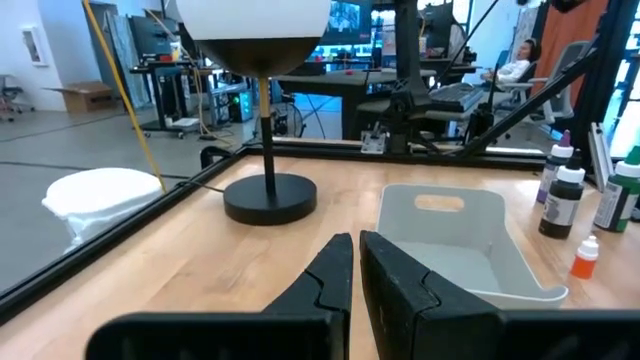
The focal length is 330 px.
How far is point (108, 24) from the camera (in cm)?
385.6
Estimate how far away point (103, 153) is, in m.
3.42
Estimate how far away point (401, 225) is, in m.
0.42
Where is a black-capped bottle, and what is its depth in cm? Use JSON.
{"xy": [563, 198], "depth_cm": 40.6}
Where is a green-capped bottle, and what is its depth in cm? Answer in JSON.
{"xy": [621, 194], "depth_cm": 42.6}
